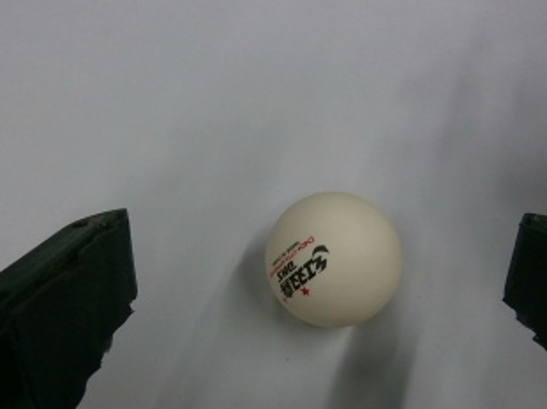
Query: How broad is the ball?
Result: 38 mm
